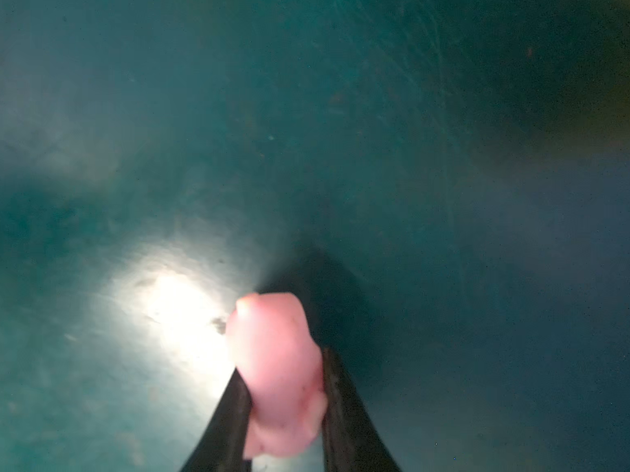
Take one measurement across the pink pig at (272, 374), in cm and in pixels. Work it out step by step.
True size ≈ 2.4 cm
Edge pixels: (243, 379), (321, 367)
Size in the image = √((321 - 243)² + (379 - 367)²) = 79 px
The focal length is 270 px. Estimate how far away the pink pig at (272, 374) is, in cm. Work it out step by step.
Depth = focal length × true size / size in the image = 270 × 2.4 / 79 = 8.2 cm
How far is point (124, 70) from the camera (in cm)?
11.4
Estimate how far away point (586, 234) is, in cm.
9.6
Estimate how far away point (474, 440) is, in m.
0.099
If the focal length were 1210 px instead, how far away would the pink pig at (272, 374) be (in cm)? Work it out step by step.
Depth = focal length × true size / size in the image = 1210 × 2.4 / 79 = 36.8 cm
